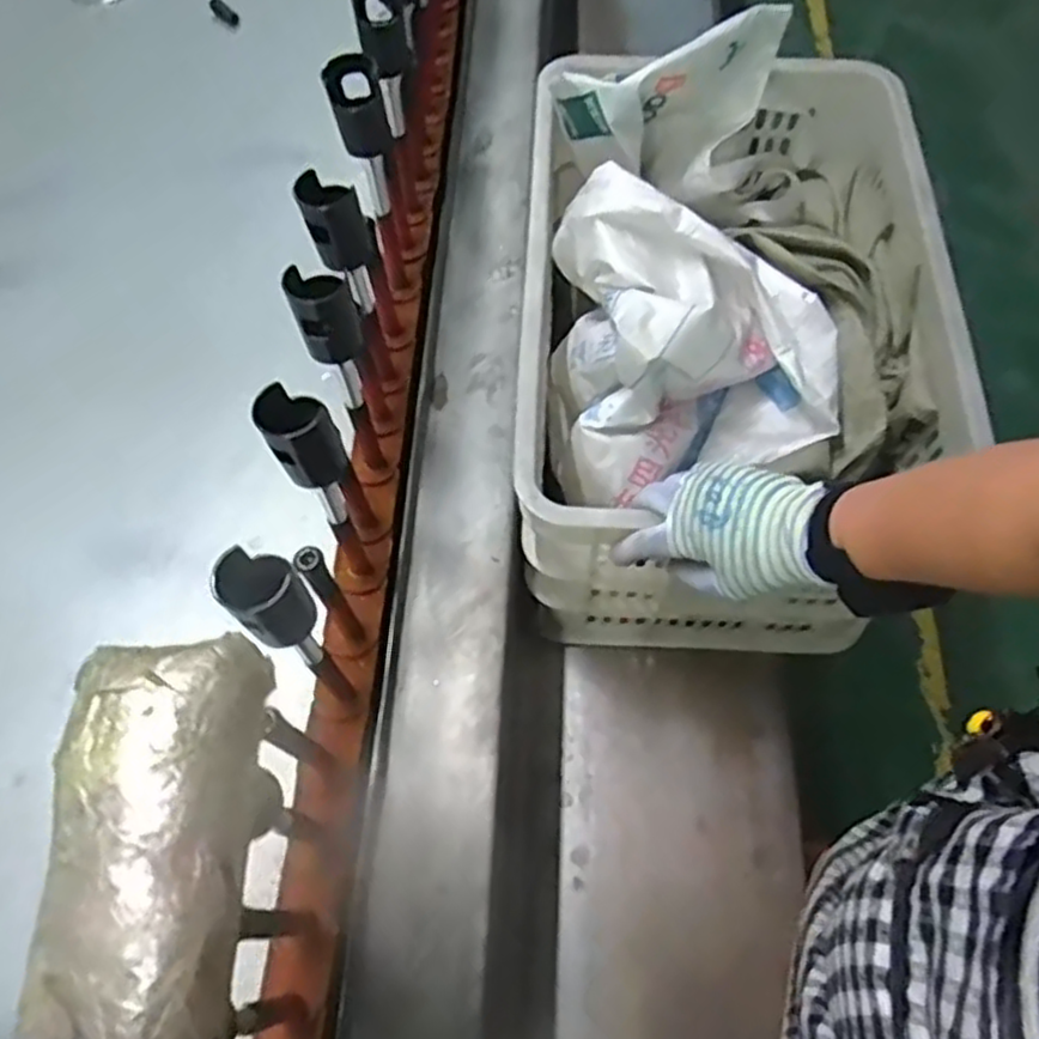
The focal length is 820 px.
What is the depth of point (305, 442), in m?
0.508
